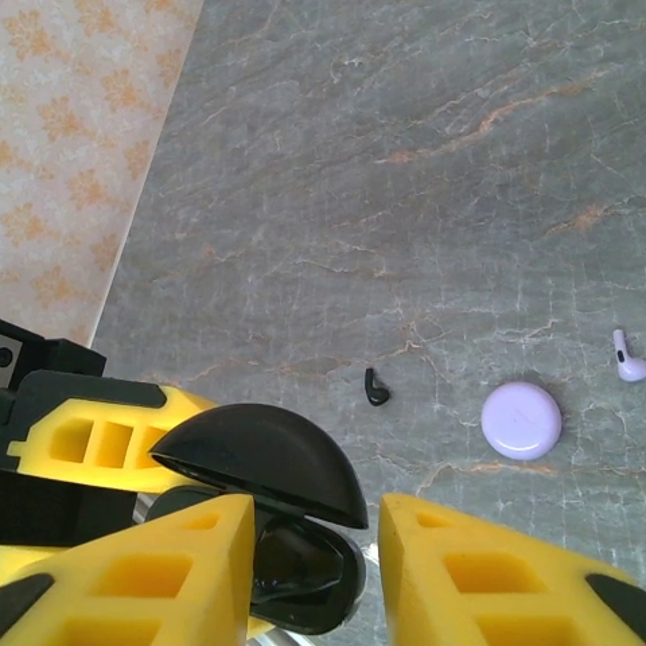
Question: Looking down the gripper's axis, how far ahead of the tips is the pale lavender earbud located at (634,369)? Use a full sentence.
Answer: The forward offset of the pale lavender earbud located at (634,369) from the gripper's fingertips along the gripper's axis is 0.194 meters.

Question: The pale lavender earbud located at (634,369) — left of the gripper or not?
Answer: No

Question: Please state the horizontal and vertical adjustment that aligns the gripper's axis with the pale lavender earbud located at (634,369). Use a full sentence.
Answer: The gripper should go 0.187 meters to the right and 0.088 meters down.

